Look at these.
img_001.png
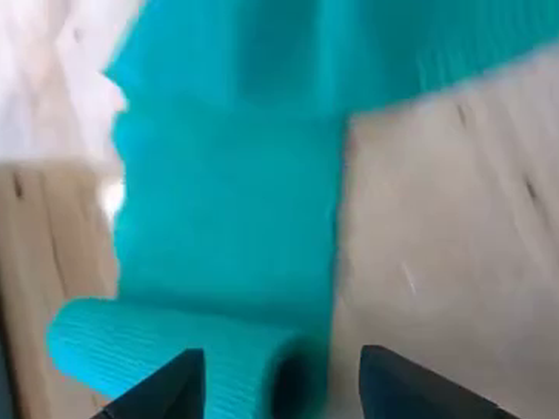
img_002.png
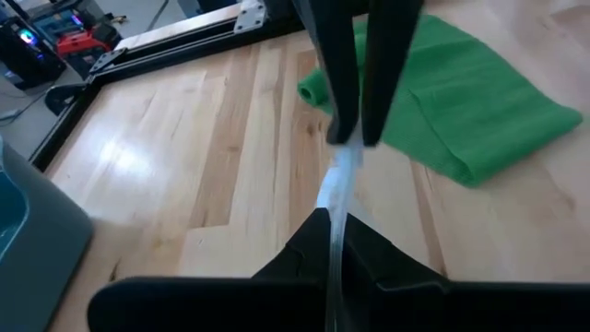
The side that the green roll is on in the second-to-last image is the left.
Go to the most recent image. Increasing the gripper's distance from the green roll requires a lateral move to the left.
